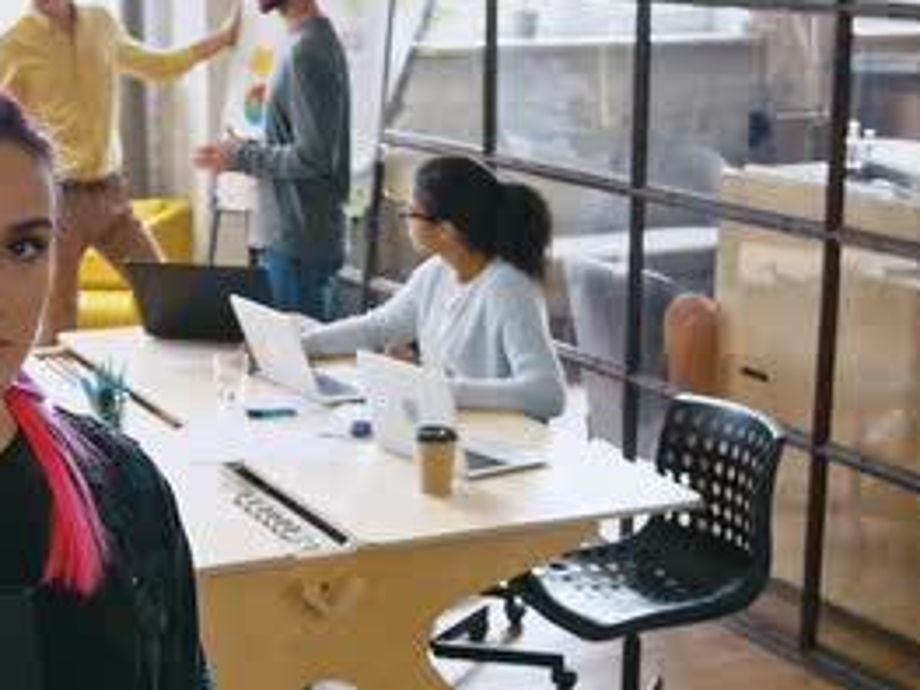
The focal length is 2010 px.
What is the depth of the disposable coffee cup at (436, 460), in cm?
348.8
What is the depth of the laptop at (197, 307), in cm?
463.3
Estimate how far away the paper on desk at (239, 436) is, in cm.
383.0
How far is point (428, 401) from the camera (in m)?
3.672
